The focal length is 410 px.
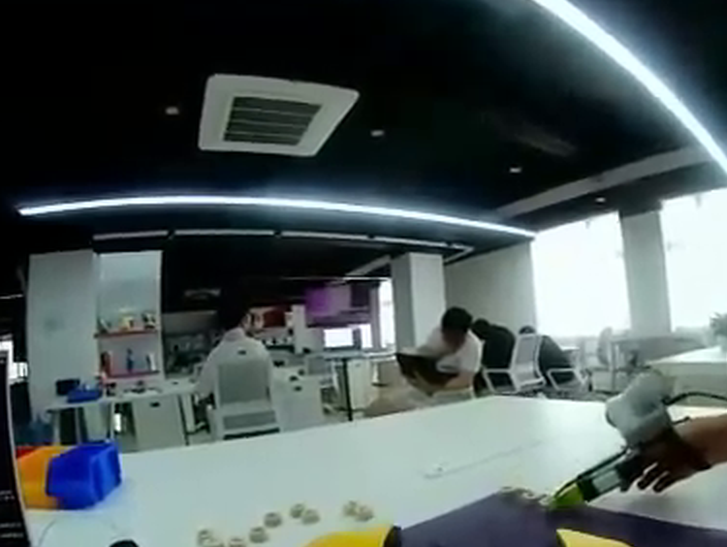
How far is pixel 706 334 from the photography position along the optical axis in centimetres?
344.0

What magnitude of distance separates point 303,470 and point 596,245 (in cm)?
540.5

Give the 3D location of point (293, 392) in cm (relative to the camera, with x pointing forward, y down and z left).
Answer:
(309.4, 90.3, 57.0)

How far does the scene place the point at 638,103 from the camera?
265.2 centimetres

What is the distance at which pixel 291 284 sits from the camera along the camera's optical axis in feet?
20.522

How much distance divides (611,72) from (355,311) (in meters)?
2.855

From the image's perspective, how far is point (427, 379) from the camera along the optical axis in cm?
255.5

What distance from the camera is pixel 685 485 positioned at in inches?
14.71

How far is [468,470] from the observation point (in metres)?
0.633

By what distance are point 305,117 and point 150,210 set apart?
2858mm

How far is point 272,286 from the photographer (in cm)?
617.0

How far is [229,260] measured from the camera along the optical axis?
6066 millimetres

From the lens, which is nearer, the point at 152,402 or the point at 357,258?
the point at 152,402

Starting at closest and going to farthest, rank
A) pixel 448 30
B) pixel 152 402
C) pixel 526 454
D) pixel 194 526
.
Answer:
pixel 194 526 → pixel 526 454 → pixel 448 30 → pixel 152 402

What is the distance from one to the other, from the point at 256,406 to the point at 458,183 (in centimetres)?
316.6

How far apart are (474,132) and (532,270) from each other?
312.3 centimetres

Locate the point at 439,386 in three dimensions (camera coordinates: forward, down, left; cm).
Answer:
(252.9, 72.8, -47.9)

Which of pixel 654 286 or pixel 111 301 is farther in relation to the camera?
pixel 654 286

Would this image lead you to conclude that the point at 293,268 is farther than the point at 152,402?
Yes

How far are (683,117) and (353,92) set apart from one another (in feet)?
7.767

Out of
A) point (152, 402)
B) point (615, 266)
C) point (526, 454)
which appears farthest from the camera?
point (615, 266)

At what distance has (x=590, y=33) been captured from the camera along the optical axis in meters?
1.668

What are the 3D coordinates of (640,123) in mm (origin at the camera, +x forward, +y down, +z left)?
(2938, -1512, -2369)
